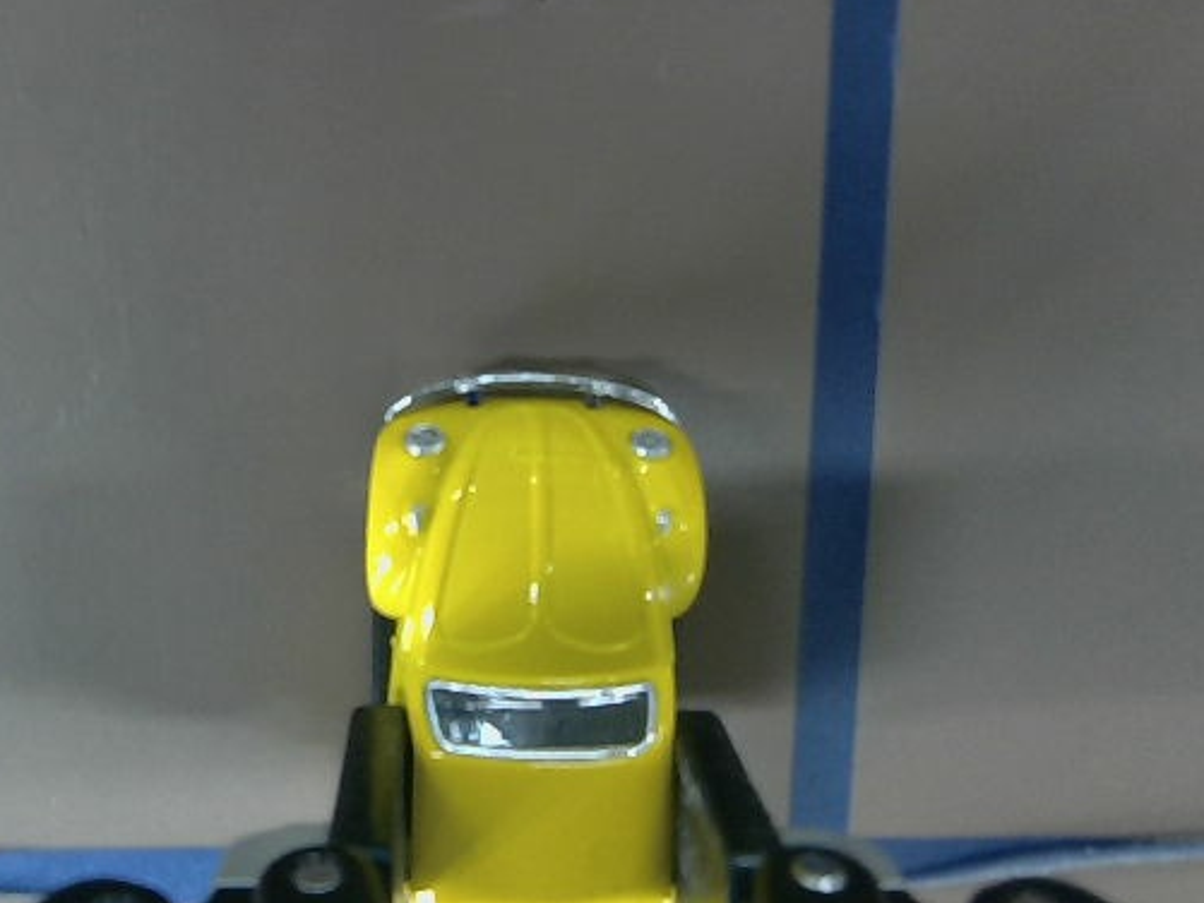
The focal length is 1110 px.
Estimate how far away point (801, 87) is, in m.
0.17
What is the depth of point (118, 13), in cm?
16.1
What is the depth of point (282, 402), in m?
0.17
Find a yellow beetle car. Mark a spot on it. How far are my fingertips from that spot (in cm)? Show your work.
Where the fingertips would meet: at (532, 777), depth ≈ 16.0 cm
Yellow beetle car: at (539, 507), depth ≈ 14.8 cm
Forward = object depth − fingertip depth = 14.8 − 16.0 = -1.2 cm
Right of the fingertips ≈ 0.0 cm
Down from the fingertips ≈ -4.0 cm
Total distance = √(forward² + right² + down²) = √((-1.2)² + 0.0² + (-4.0)²) = 4.2 cm
